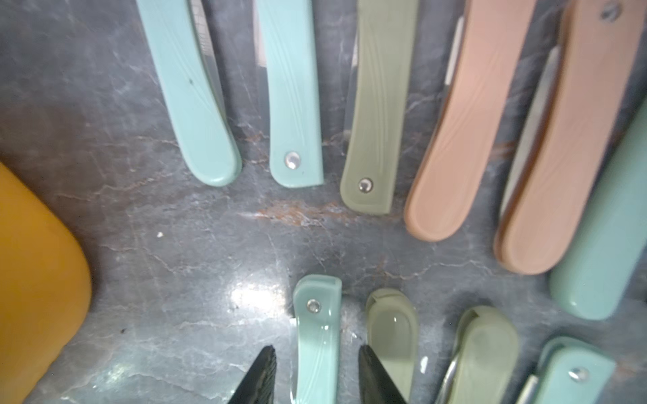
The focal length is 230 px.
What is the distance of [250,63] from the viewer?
97 millimetres

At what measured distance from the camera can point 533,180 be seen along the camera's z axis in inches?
3.44

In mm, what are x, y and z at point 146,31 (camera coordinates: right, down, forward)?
(-67, -63, 89)

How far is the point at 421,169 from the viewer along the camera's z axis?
0.092 meters

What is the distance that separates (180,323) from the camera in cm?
12.3

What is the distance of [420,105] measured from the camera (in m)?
0.093

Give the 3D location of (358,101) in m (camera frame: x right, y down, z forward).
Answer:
(0.016, -0.036, 0.087)

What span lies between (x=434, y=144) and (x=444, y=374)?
106 mm

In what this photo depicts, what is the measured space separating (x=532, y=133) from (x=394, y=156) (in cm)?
5.4

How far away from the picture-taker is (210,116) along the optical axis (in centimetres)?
9.3

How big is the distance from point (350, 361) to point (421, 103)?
0.120 metres

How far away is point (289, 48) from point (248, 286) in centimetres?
10.1

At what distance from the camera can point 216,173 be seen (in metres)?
0.096

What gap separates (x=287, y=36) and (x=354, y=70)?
28mm

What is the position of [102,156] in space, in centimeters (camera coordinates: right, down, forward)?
(-10.4, -2.0, 11.0)

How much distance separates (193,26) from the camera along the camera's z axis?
9.0 cm

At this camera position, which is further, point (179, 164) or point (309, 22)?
point (179, 164)

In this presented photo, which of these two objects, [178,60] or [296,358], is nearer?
[178,60]

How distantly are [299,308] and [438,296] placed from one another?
0.217 ft

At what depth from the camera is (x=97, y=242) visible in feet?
0.388

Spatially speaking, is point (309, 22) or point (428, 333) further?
point (428, 333)
